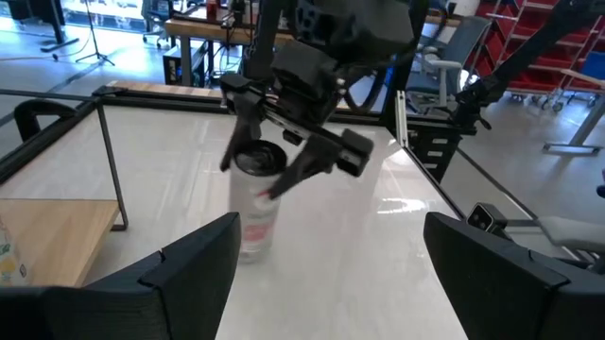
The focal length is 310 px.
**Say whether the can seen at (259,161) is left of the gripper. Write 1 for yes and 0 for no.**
1

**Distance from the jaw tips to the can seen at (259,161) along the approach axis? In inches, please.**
around 8.0 in

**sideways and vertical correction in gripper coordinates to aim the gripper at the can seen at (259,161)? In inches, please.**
left by 2.3 in, down by 1.6 in

